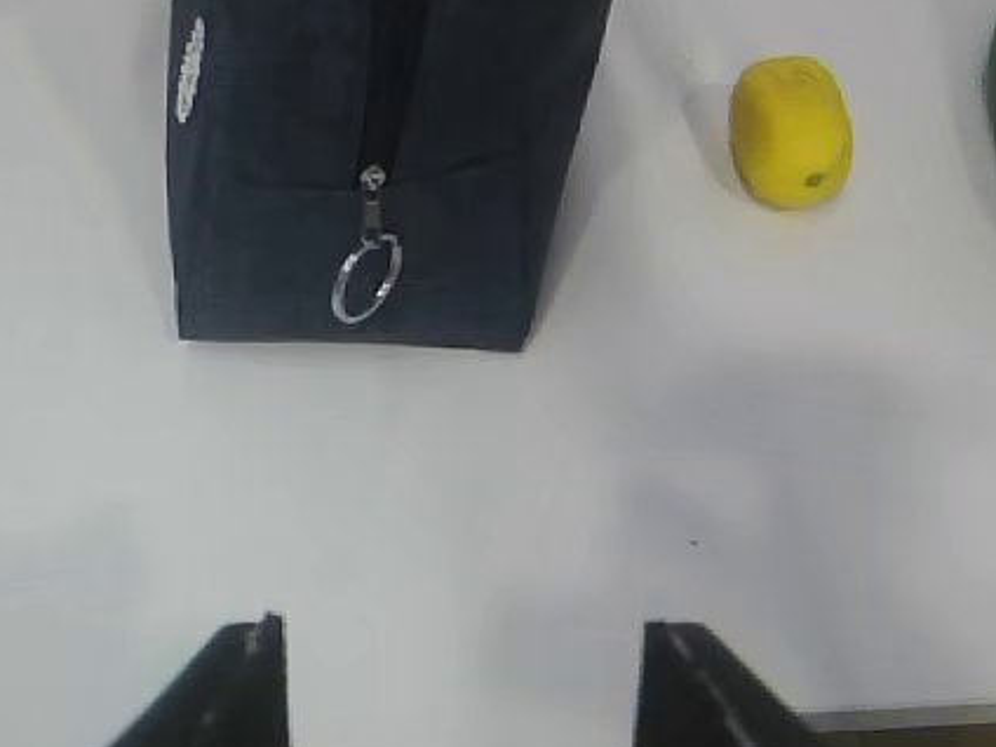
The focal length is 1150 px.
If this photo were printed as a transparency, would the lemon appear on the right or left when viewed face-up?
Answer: Right.
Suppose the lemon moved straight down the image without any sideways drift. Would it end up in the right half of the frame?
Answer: Yes.
